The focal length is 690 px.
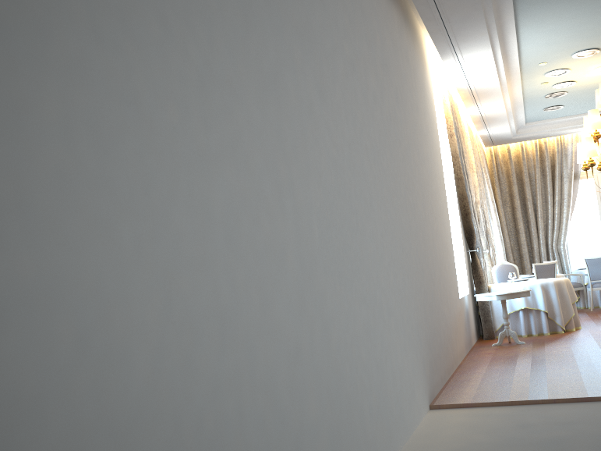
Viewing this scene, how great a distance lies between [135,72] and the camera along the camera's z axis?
218 centimetres

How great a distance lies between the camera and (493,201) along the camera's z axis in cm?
1550

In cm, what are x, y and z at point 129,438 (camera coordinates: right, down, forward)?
(-47, 58, 192)

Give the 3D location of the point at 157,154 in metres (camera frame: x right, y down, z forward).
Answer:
(-0.46, -0.23, 2.25)

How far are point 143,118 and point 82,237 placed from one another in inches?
20.6

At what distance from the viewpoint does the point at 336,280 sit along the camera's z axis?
400 cm

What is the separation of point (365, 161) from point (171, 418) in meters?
3.29

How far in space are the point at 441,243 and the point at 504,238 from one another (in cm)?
886

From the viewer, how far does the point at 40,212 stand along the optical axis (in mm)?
1690

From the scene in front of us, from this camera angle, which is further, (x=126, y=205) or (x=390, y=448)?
(x=390, y=448)

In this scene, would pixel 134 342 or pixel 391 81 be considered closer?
pixel 134 342

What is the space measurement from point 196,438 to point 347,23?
12.1ft

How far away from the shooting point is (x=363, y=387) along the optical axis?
4.26 metres

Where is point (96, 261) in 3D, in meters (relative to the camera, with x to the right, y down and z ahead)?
(-0.55, 0.10, 1.88)

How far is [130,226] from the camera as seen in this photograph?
2.05 metres

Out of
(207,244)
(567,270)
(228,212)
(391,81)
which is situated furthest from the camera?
(567,270)

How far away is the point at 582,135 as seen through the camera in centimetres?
1678

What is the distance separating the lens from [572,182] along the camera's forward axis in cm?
1634

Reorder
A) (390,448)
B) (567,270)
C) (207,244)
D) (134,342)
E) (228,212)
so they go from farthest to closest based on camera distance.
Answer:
(567,270) → (390,448) → (228,212) → (207,244) → (134,342)

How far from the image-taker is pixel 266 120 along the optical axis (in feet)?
10.7

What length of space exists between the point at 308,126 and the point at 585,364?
5.24 meters

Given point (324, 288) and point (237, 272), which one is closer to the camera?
point (237, 272)

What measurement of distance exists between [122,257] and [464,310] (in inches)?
335
